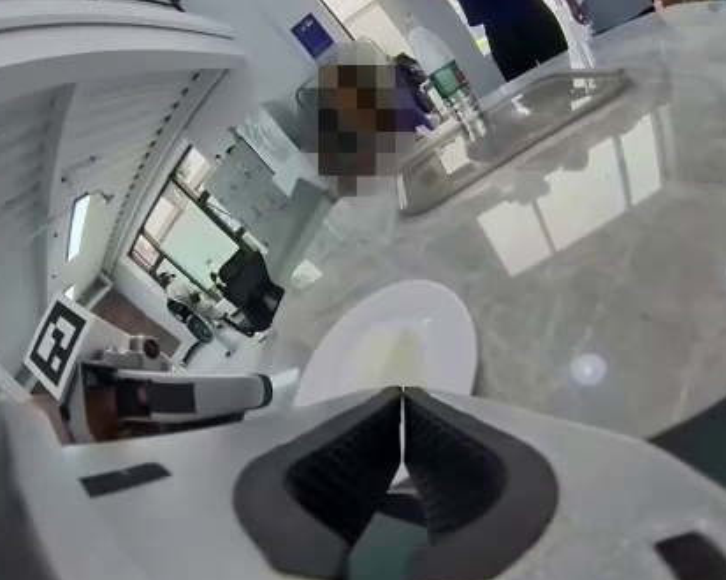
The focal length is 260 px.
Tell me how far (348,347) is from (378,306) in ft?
0.14

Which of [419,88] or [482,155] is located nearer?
[482,155]

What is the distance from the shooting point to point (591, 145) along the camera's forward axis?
168 millimetres

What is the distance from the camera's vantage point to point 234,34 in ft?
7.01

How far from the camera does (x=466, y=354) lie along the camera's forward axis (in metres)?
0.14

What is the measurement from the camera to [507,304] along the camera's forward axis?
0.15 m

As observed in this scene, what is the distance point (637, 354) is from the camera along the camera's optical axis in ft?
0.26

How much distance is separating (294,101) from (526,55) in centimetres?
259.6

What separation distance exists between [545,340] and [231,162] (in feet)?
11.44

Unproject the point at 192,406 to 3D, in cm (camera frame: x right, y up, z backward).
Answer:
(-11.3, -7.8, -15.9)

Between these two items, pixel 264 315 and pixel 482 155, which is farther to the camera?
pixel 264 315

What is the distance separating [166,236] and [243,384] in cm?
560.9

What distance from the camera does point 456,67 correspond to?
0.37 metres

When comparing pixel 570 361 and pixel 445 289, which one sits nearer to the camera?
pixel 570 361

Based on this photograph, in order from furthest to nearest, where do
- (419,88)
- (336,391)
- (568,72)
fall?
(419,88), (568,72), (336,391)

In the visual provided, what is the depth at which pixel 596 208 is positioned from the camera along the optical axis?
0.442 ft

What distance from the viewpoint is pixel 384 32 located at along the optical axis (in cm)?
223.4

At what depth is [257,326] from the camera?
8.113 ft

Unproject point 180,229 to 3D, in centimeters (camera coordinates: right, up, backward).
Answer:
(-326.2, 98.2, -424.7)

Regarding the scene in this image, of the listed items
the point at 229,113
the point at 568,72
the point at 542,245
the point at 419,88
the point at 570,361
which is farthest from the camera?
the point at 229,113

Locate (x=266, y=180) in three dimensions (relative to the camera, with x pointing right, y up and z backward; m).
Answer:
(-1.156, 1.250, -2.891)

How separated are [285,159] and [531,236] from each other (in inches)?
121.01
